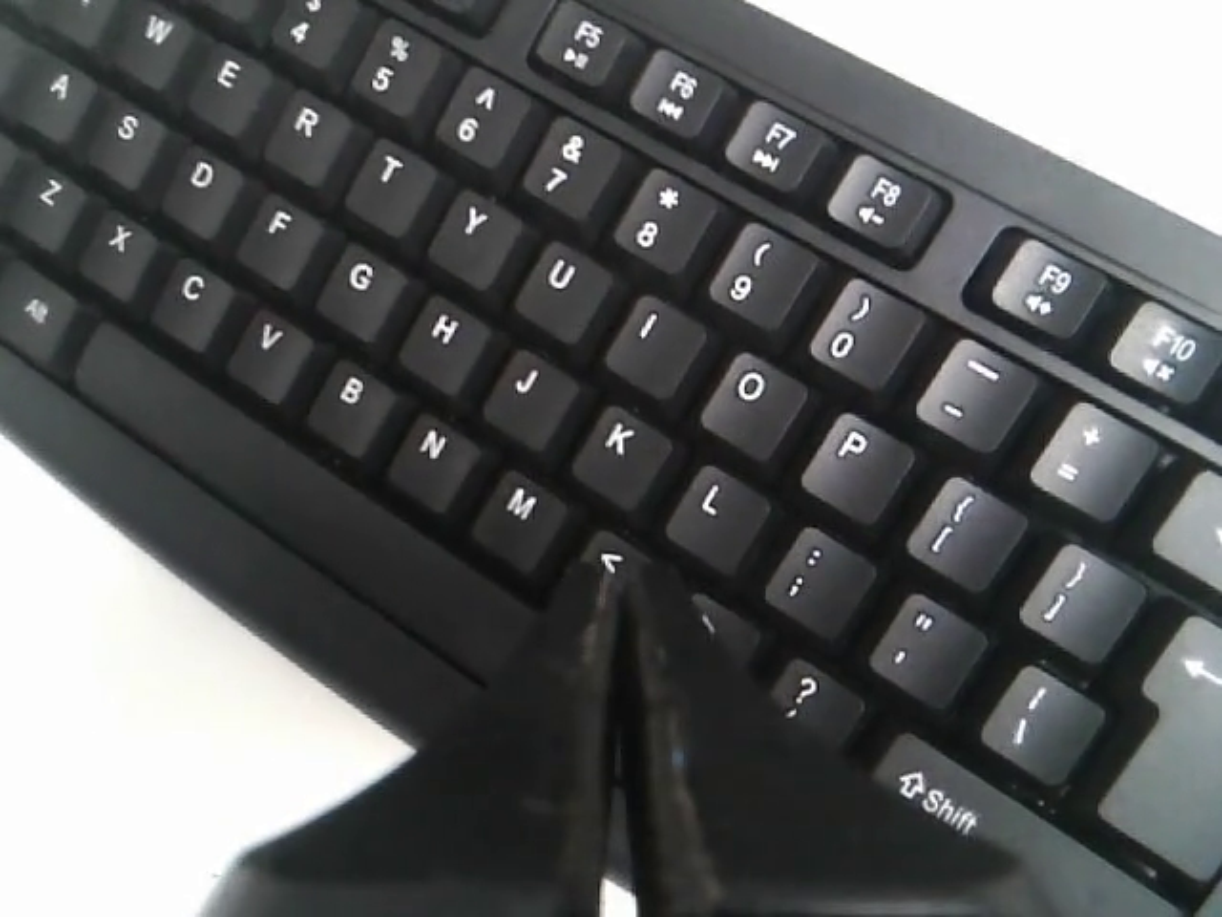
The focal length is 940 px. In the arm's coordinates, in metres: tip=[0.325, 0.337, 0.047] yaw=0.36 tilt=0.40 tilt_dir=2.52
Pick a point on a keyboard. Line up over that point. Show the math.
Keyboard: pixel (409, 310)
Going straight down, the gripper lands at: (668, 613)
Gap right in the image ≈ -0.049 m
Gap up in the image ≈ 0.051 m
Image right, in the arm's axes = (cos(yaw), sin(yaw)) = (cos(0.36), sin(0.36)) = (0.936, 0.352)
Image up, in the arm's axes = (-sin(yaw), cos(yaw)) = (-0.352, 0.936)
Move = gap right × image right + gap up × image up = -0.049 × (0.936, 0.352) + 0.051 × (-0.352, 0.936) = (-0.064, 0.030) m
New position = tip + move = (0.325, 0.337) + (-0.064, 0.030) = (0.261, 0.367) m
Length of the move = √((-0.064)² + 0.030²) = 0.071 m
Lined up before moving (within 0.02 m)? 0.071 ≥ 0.02, so no
